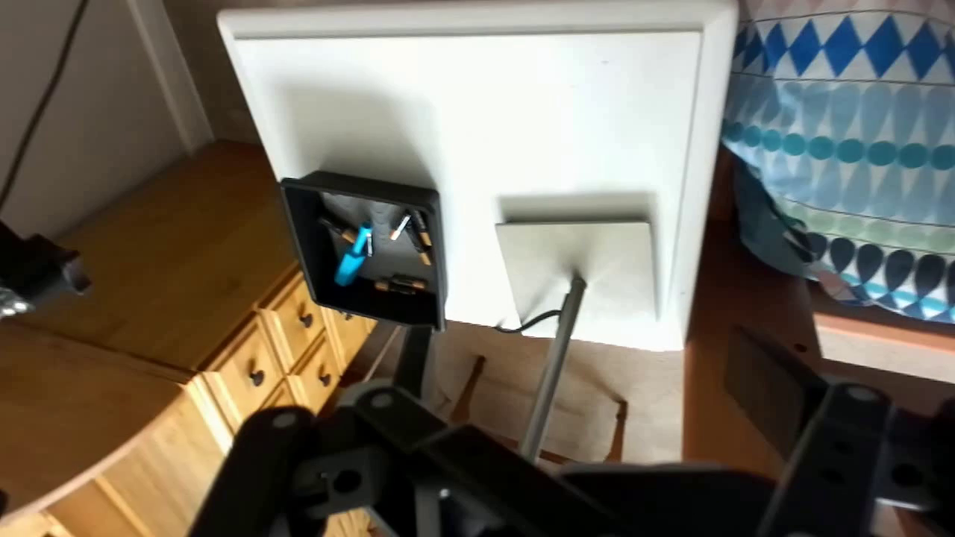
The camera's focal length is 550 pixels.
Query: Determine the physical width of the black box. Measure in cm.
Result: 17.1 cm
